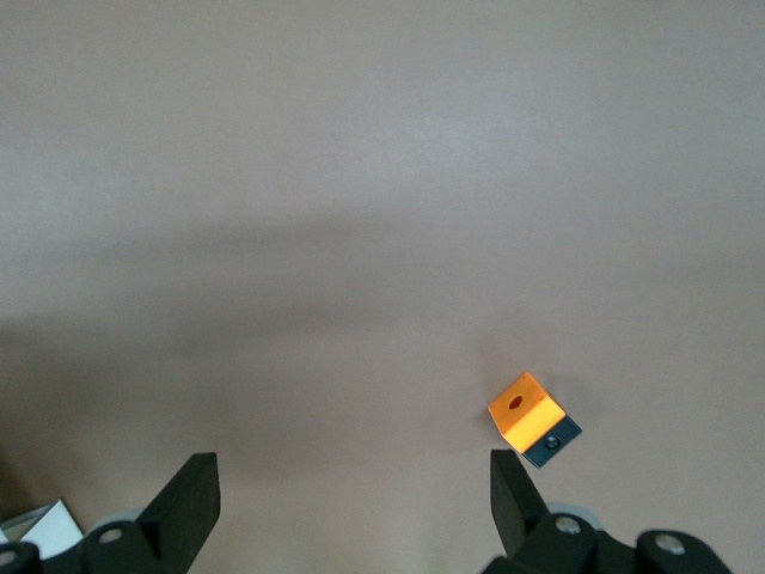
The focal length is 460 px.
**Question:** The orange block at x=526, y=410 — depth?
(A) 13.3 in
(B) 21.3 in
(C) 8.3 in
(D) 34.2 in
**Answer:** (B)

**Question:** Should the jaws be shifted right to match up with the orange block at x=526, y=410?
(A) No
(B) Yes
**Answer:** (B)

